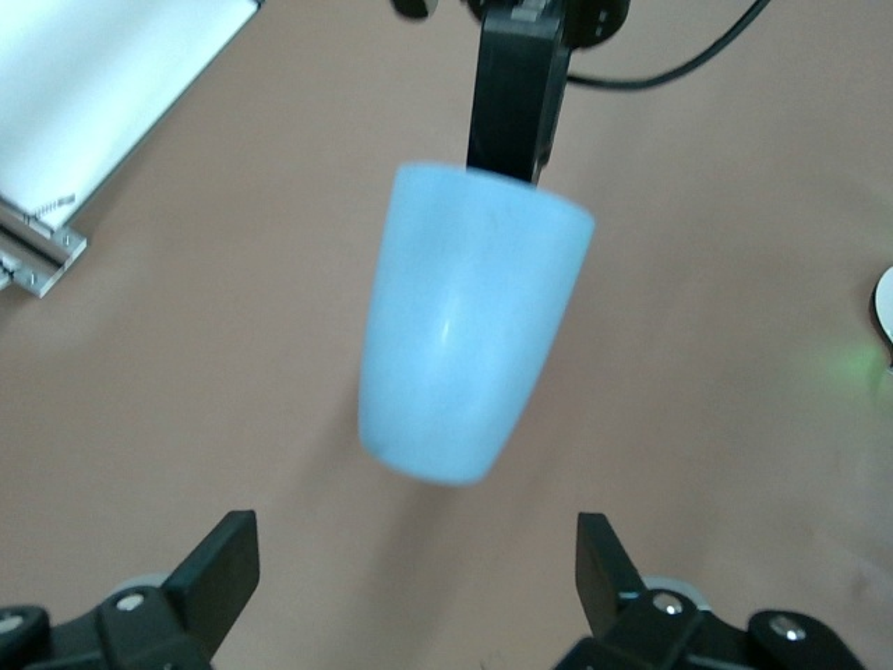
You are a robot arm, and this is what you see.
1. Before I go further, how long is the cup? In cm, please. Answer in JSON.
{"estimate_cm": 13.1}
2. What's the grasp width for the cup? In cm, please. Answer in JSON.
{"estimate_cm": 8.2}
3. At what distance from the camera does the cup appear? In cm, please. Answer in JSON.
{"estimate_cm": 21.6}
